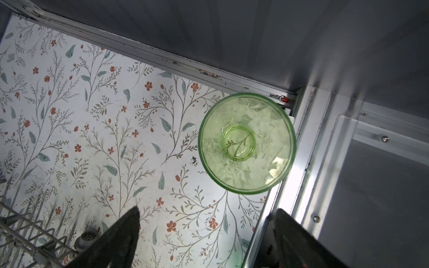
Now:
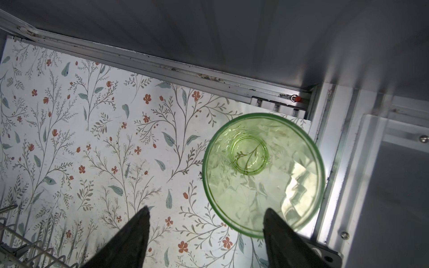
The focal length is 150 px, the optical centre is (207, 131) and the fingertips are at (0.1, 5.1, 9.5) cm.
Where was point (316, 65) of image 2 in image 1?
[302, 68]
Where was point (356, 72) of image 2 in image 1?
[334, 77]
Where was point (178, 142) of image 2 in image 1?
[175, 128]
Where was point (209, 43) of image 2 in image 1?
[210, 40]
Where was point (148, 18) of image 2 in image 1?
[159, 11]
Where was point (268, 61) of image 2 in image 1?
[261, 62]
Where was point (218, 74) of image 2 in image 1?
[216, 71]
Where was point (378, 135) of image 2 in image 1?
[349, 134]
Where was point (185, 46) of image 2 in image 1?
[189, 42]
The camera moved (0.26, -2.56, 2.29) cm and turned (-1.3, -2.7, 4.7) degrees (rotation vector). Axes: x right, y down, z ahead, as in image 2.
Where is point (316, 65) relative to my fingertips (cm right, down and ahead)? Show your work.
Same point in image 1: (302, 68)
Lens distortion: small
With the camera's turn undone = (302, 68) rotated by (1.3, 2.7, -4.7) degrees = (307, 54)
Disparity in y = 54 - 65 = -11 px
Pixels from centre = 54 - 131 = -77 px
Depth = (focal length * move down - pixels from centre * move ahead) / disparity = (150 * (-2.56) - (-77) * 2.29) / (-11) = (-384 - (-176.33)) / (-11) = -207.67 / (-11) = 18.9 cm
Right of the camera ~ 13.7 cm
Down from the camera ~ -7.8 cm
From the fingertips = (right, down, depth) - fingertips = (13.7, -7.8, 18.9) - (0.1, 5.1, 9.5) = (13.6, -12.9, 9.4) cm
Between the fingers? no
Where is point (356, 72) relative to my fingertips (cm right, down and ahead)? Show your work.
Same point in image 1: (334, 77)
Lens distortion: small, but non-square pixels can throw off triangulation
Estimated depth ~ 18.2 cm
Right of the camera ~ 18.0 cm
Down from the camera ~ -6.7 cm
From the fingertips = (right, down, depth) - fingertips = (18.0, -6.7, 18.2) - (0.1, 5.1, 9.5) = (17.9, -11.8, 8.7) cm
Between the fingers? no
